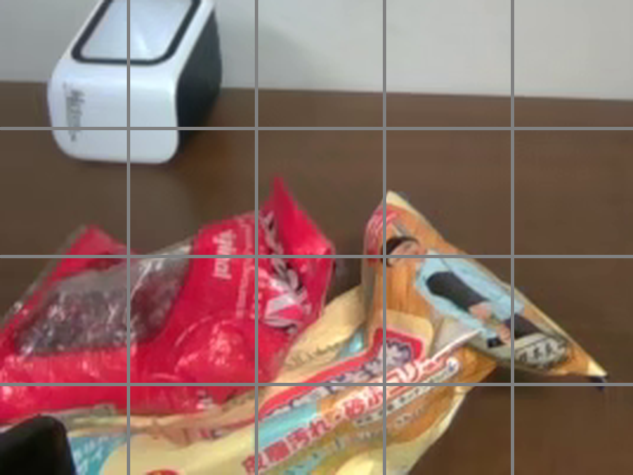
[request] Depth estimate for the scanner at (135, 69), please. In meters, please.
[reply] around 0.519 metres
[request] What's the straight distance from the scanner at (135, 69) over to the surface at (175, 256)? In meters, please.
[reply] around 0.221 metres
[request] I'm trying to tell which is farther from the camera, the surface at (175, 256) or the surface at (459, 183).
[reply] the surface at (459, 183)
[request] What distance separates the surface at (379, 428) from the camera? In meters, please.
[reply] around 0.267 metres
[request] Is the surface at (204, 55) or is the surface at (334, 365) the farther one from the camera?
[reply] the surface at (204, 55)
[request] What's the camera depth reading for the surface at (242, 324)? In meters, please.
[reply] around 0.303 metres
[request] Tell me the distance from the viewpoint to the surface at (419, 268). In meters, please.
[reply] around 0.297 metres
